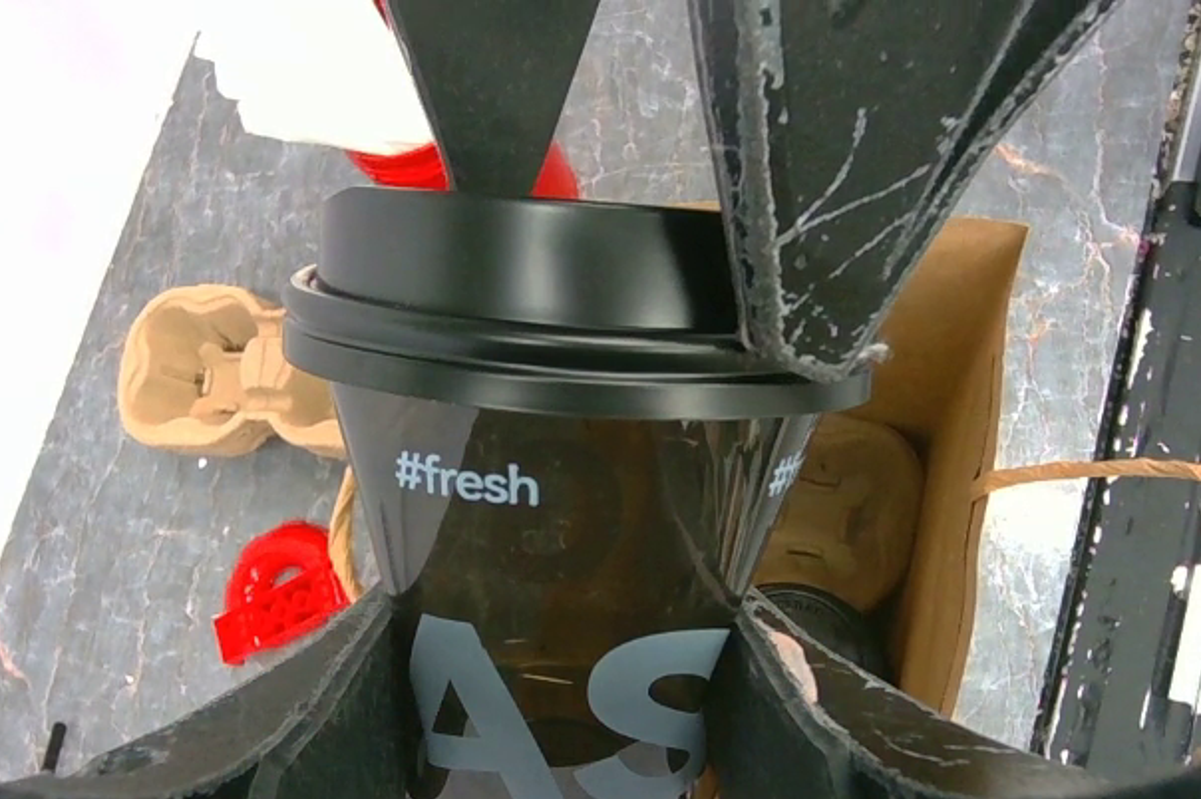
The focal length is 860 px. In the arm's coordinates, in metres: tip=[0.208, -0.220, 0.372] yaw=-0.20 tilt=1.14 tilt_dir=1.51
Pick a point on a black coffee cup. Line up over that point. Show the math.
Black coffee cup: pixel (563, 539)
Spot straight below the gripper: (562, 587)
Gap right in the picture ≈ 0.014 m
Gap up in the picture ≈ 0.000 m
Picture right, in the arm's axes = (cos(yaw), sin(yaw)) = (cos(-0.20), sin(-0.20)) = (0.980, -0.199)
Picture up, in the arm's axes = (-sin(yaw), cos(yaw)) = (0.199, 0.980)
Move = gap right × picture right + gap up × picture up = 0.014 × (0.980, -0.199) + 0.000 × (0.199, 0.980) = (0.014, -0.003) m
Target = tip + move = (0.208, -0.220) + (0.014, -0.003) = (0.222, -0.223) m
Distance to move = √(0.014² + (-0.003)²) = 0.014 m
Lined up before the move (within 0.02 m)? 0.014 < 0.02, so yes
